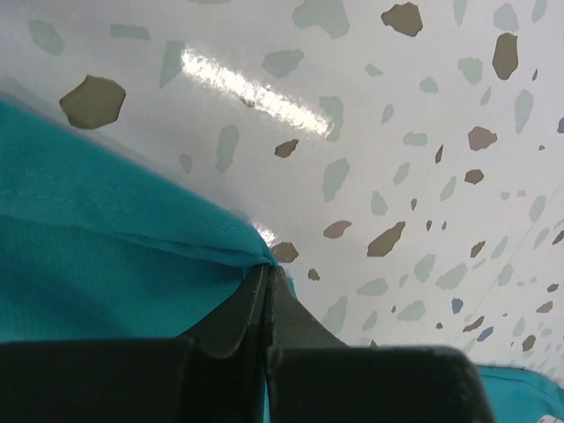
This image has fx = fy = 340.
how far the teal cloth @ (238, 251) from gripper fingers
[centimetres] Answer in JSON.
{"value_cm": 2}
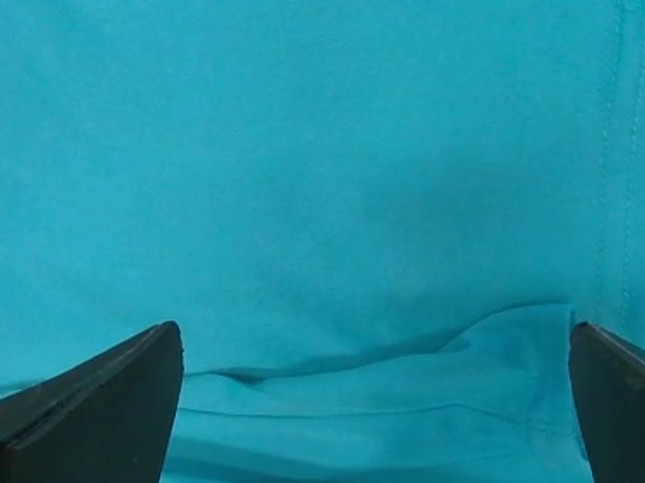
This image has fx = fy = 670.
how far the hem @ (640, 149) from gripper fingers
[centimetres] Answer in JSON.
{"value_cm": 11}
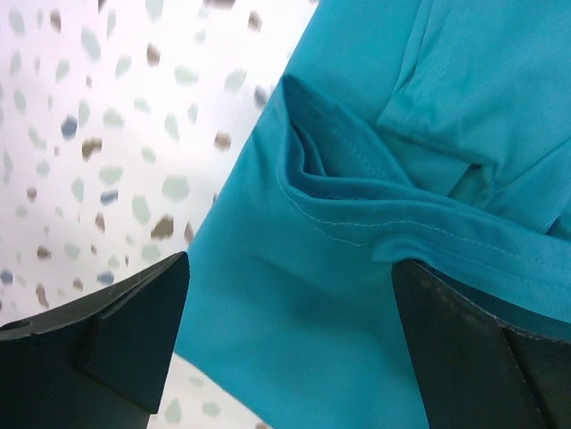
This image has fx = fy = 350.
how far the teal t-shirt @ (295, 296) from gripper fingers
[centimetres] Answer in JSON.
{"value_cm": 3}
